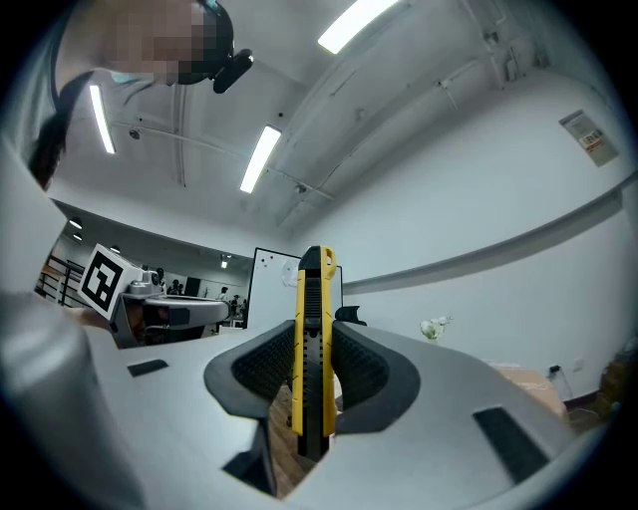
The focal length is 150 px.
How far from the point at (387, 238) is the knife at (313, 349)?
Roughly 1.76 m.
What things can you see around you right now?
I can see a utility knife in my gripper, a person, a whiteboard, a cube with a black-and-white marker, white flowers and ceiling lights.
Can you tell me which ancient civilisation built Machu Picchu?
The Inca
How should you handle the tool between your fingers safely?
Keep the blade retracted and hold it by the handle.
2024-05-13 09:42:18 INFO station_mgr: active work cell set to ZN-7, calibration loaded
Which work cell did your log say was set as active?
ZN-7
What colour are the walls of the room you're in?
White
